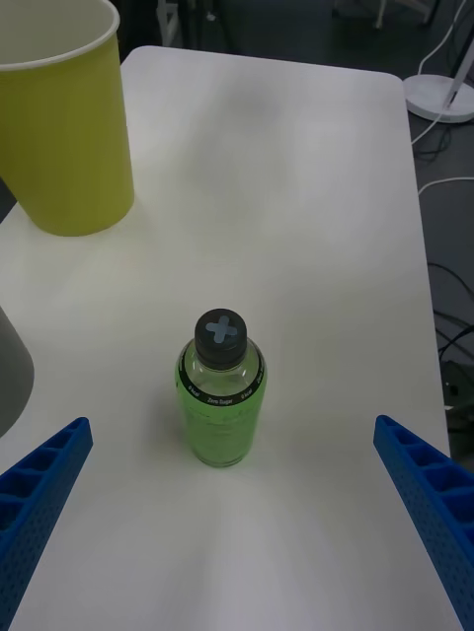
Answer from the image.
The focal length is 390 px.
Edge to edge, how wide is the black cap?
a. 4.9 cm b. 2.9 cm
b
